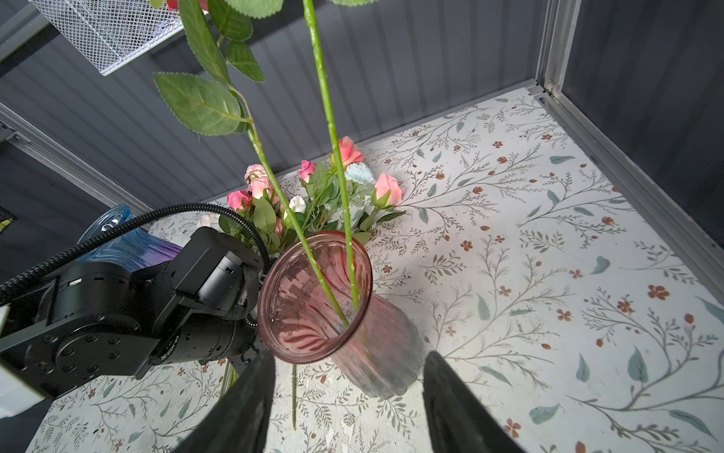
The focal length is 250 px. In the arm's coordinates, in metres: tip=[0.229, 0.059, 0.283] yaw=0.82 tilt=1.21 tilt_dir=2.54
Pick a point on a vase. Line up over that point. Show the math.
Vase: pixel (298, 335)
Where the gripper would land: (437, 424)
Error right in the image ≈ -0.074 m
Error up in the image ≈ 0.044 m
Image right, in the arm's axes = (cos(yaw), sin(yaw)) = (cos(0.82), sin(0.82)) = (0.682, 0.731)
Image up, in the arm's axes = (-sin(yaw), cos(yaw)) = (-0.731, 0.682)
Move = error right × image right + error up × image up = -0.074 × (0.682, 0.731) + 0.044 × (-0.731, 0.682) = (-0.083, -0.024) m
Target = tip + move = (0.229, 0.059) + (-0.083, -0.024) = (0.146, 0.035) m
Length of the move = √((-0.083)² + (-0.024)²) = 0.086 m
Lined up before moving (within 0.02 m)? 0.086 ≥ 0.02, so no
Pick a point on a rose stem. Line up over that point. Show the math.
Rose stem: pixel (310, 16)
Where the gripper would land: (437, 424)
Error right in the image ≈ 0.010 m, after correcting for the viewing angle (in raw pixels, the point is left of the landing spot)
Error up in the image ≈ 0.140 m
Image right, in the arm's axes = (cos(yaw), sin(yaw)) = (cos(0.82), sin(0.82)) = (0.682, 0.731)
Image up, in the arm's axes = (-sin(yaw), cos(yaw)) = (-0.731, 0.682)
Move = error right × image right + error up × image up = 0.010 × (0.682, 0.731) + 0.140 × (-0.731, 0.682) = (-0.096, 0.103) m
Target = tip + move = (0.229, 0.059) + (-0.096, 0.103) = (0.133, 0.162) m
Length of the move = √((-0.096)² + 0.103²) = 0.141 m
Lined up before moving (within 0.02 m)? 0.141 ≥ 0.02, so no
